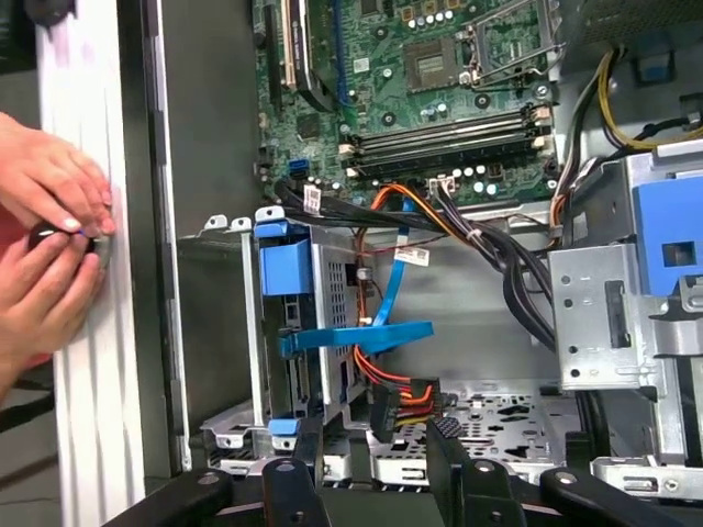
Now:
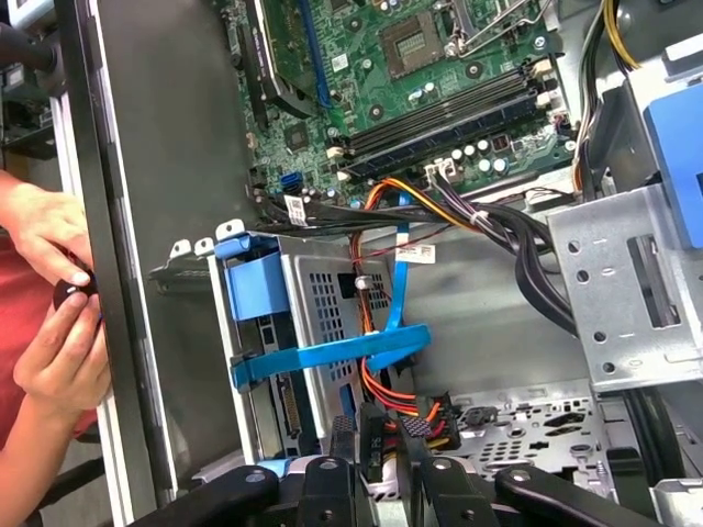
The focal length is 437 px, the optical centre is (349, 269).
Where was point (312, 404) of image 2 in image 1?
[322, 375]
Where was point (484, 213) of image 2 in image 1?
[479, 231]
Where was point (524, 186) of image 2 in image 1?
[507, 210]
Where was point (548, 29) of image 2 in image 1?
[550, 79]
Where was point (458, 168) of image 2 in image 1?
[456, 185]
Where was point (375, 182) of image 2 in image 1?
[380, 184]
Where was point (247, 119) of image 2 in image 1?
[261, 98]
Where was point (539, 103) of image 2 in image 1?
[535, 145]
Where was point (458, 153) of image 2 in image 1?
[458, 172]
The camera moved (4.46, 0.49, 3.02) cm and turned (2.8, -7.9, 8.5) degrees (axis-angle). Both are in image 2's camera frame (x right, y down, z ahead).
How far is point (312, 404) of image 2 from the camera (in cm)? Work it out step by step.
Match in image 1: (322, 375)
Lens distortion: small
Without the rotation = (322, 375) rotated by (-2.8, 7.9, -8.5) degrees = (400, 397)
Parallax in x = 400 - 312 = 88 px
Pixels from centre = 400 - 349 = 51 px
Depth = (focal length · move right - pixels from centre · move ahead) / parallax = (437 · 4.46 - 51 · 3.02) / 88 = (1949.02 - 154.02) / 88 = 1795 / 88 = 20.4 cm
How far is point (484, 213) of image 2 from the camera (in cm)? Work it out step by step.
Match in image 1: (479, 231)
Lens distortion: small
Without the rotation = (479, 231) rotated by (-2.8, 7.9, -8.5) degrees = (541, 227)
Parallax in x = 541 - 484 = 57 px
Pixels from centre = 541 - 349 = 192 px
Depth = (focal length · move right - pixels from centre · move ahead) / parallax = (437 · 4.46 - 192 · 3.02) / 57 = (1949.02 - 579.84) / 57 = 1369.18 / 57 = 24.0 cm
